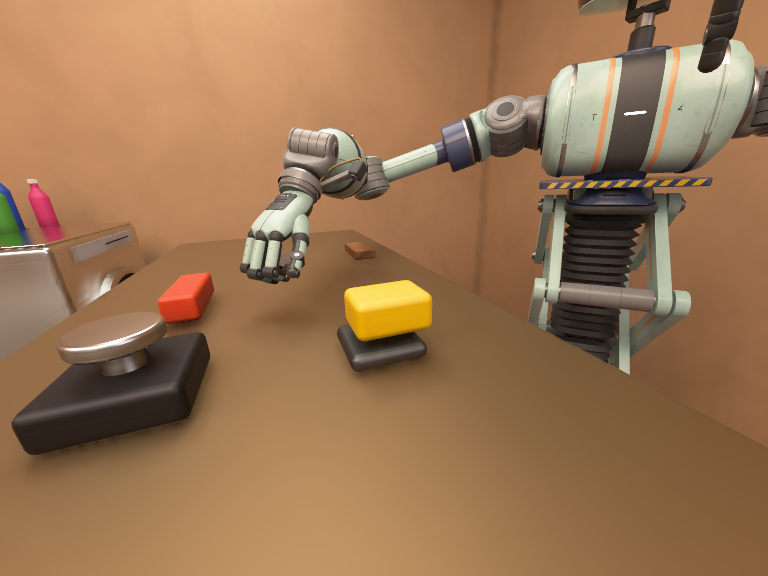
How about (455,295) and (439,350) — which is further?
(455,295)

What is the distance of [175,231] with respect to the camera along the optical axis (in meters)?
1.679

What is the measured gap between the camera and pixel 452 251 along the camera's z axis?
231.7 cm

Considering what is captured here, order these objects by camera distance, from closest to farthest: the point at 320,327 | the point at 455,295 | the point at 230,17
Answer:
1. the point at 320,327
2. the point at 455,295
3. the point at 230,17

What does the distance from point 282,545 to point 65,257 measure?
3.983 ft

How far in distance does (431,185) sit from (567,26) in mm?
1014

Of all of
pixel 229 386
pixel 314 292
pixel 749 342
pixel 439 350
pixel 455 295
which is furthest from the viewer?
pixel 749 342

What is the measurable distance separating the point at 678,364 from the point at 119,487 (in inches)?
69.25

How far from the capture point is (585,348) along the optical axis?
77.9 cm

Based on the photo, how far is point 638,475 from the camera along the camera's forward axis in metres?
0.181

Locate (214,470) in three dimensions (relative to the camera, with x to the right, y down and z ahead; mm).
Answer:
(-108, 117, 194)

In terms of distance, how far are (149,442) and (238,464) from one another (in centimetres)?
7.6

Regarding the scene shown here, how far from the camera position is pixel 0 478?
194 millimetres

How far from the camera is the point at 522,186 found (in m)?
1.905

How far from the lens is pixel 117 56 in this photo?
4.589ft

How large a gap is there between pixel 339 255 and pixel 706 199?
4.431 ft

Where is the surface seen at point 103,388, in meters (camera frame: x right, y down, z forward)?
(-0.204, 0.073, 0.222)

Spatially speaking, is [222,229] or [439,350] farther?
[222,229]

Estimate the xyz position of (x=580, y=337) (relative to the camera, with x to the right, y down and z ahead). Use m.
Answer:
(0.520, 0.131, 0.806)

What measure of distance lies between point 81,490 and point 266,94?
1.906 meters

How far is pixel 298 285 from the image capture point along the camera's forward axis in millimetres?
546

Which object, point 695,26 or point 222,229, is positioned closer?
point 695,26

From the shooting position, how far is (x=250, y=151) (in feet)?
5.526
